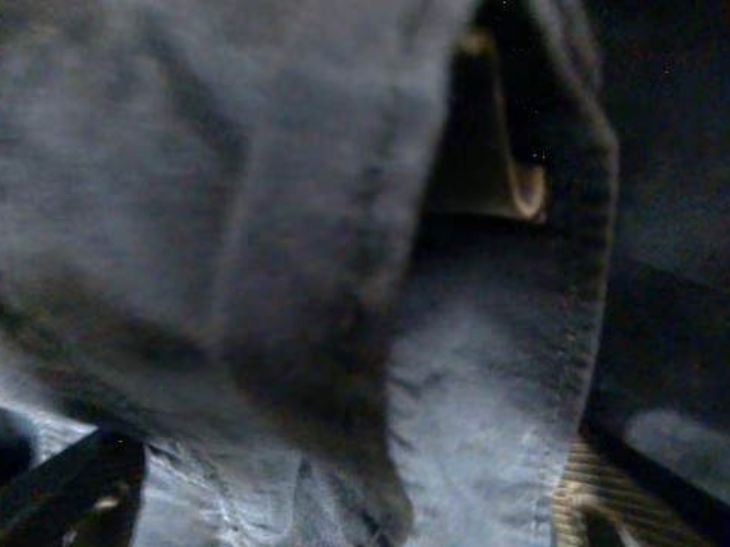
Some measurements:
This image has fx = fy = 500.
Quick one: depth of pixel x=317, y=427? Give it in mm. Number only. 94
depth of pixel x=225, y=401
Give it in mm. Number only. 93
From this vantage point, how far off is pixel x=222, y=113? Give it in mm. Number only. 88
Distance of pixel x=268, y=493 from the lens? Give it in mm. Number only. 104
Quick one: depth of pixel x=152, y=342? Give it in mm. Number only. 91
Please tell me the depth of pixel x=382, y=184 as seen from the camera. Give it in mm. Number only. 83
